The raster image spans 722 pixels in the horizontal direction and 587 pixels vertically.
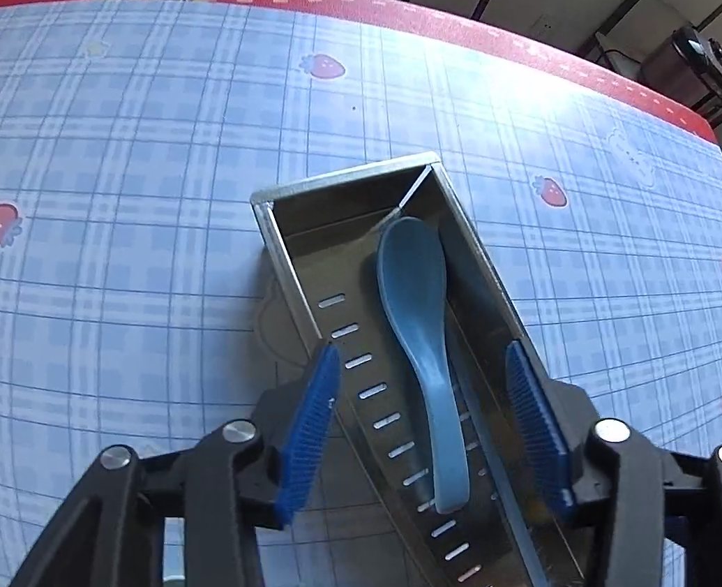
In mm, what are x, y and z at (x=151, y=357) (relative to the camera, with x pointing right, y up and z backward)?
(-97, -31, -181)

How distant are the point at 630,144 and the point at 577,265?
18.3 cm

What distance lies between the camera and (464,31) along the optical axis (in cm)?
31.7

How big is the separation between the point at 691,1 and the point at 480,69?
131.7 centimetres

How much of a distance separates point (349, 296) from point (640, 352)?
0.213m

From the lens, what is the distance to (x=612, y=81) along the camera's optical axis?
1.216ft

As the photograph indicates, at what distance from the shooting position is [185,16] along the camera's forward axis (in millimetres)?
241

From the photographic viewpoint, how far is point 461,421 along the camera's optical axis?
21.1cm

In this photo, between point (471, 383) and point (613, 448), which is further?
point (471, 383)

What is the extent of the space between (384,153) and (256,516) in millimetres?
223

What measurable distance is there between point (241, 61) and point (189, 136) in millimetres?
68

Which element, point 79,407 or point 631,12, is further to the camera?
point 631,12

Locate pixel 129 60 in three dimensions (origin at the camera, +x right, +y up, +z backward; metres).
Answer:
(-0.156, 0.142, -0.219)

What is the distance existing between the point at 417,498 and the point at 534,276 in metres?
0.152

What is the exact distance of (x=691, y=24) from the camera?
0.918m

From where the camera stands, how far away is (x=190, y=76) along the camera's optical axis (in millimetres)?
228

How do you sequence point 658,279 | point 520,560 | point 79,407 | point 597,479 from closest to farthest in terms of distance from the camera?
point 597,479 → point 79,407 → point 520,560 → point 658,279

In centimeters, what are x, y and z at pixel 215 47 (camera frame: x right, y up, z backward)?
(-10.2, 15.7, -24.0)

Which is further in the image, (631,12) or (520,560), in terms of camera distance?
(631,12)

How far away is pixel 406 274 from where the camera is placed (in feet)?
0.692

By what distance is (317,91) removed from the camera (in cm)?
25.1

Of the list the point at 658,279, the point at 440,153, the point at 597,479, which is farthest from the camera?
the point at 658,279

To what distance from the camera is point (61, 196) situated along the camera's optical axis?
186 millimetres
